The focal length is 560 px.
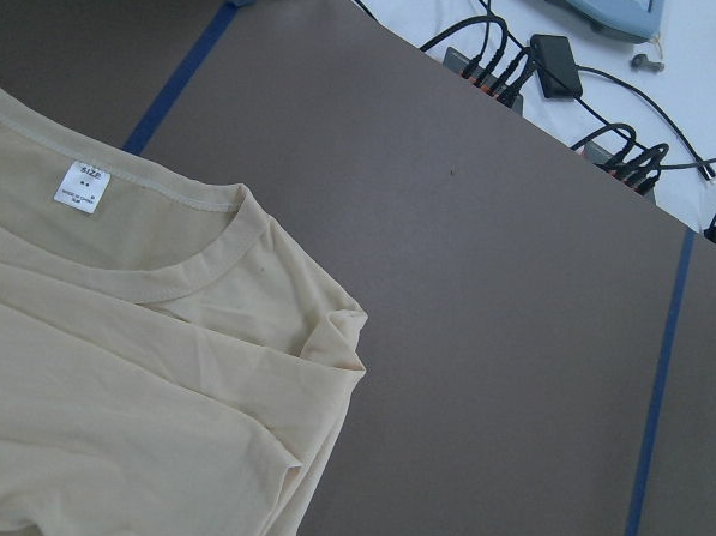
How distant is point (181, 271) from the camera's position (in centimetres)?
31.1

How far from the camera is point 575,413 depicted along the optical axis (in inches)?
15.08

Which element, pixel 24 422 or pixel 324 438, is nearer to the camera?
pixel 24 422

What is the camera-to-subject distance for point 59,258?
0.290 meters

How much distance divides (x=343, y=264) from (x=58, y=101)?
18.7 centimetres

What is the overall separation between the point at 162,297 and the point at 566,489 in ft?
0.926

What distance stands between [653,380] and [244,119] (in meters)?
0.347

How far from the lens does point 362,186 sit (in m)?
0.368

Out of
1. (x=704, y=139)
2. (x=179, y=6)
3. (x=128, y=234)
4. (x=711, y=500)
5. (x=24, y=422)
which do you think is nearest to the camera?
(x=24, y=422)

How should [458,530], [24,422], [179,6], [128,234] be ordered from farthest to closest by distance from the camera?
[179,6] → [458,530] → [128,234] → [24,422]

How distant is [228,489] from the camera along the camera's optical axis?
11.42 inches

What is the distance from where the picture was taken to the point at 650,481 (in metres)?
0.391

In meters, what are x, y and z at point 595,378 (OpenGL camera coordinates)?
(0.169, -0.078, -0.397)

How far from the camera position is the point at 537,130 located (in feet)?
1.437

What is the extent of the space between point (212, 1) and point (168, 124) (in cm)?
9.5

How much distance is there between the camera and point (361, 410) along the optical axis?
0.328 meters

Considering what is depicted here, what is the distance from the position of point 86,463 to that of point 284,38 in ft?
0.929

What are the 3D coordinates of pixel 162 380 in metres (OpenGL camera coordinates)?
(-0.103, -0.059, -0.292)

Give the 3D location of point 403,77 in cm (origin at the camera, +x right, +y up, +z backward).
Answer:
(3.3, 13.7, -40.3)

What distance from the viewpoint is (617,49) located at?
0.658m

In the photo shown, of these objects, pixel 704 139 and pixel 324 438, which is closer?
pixel 324 438

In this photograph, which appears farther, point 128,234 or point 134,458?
point 128,234

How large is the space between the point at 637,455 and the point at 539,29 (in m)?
0.455
